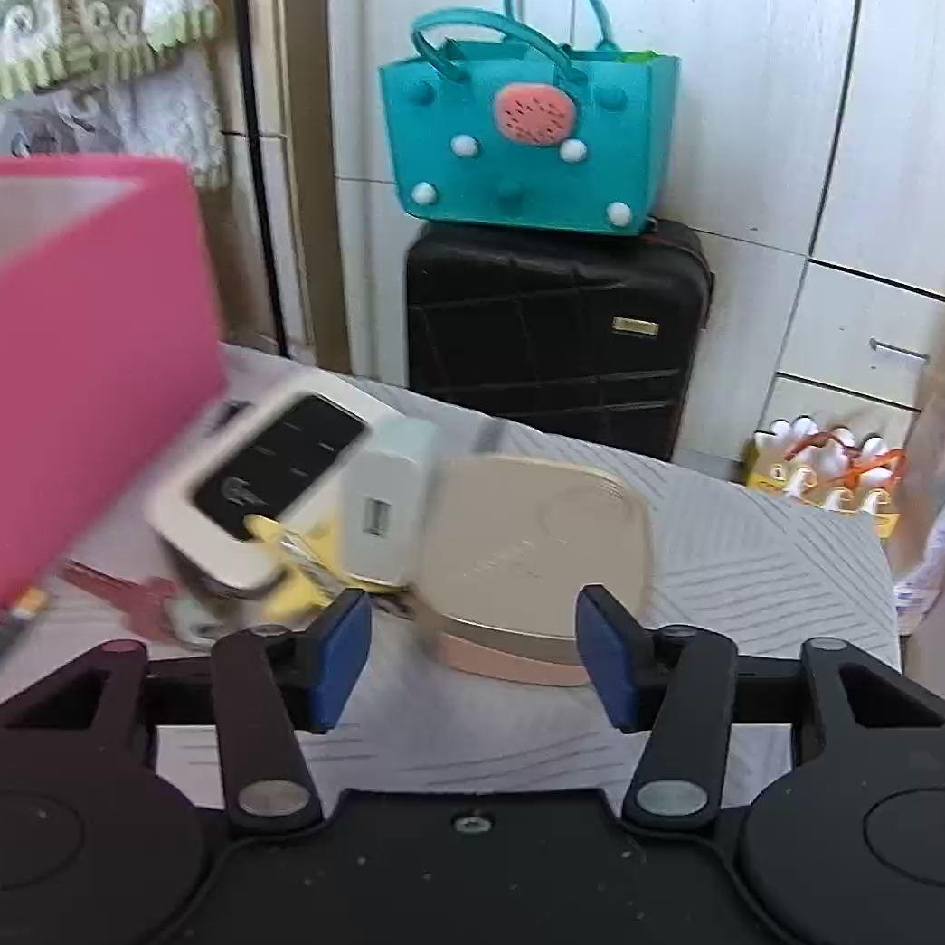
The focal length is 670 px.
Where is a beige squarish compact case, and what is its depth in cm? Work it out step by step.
Location: (533, 550)
Edge pixels: (421, 548), (650, 597)
Size in the image = √((650 - 421)² + (597 - 548)²) = 234 px
True size ≈ 7.1 cm
Depth = focal length × true size / size in the image = 670 × 7.1 / 234 = 20.3 cm
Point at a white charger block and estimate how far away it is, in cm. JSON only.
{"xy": [389, 518], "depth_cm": 20.1}
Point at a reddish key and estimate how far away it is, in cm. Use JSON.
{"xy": [127, 595], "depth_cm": 21.3}
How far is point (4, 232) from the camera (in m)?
0.305
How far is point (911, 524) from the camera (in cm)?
85.3
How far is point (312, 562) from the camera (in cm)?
21.0
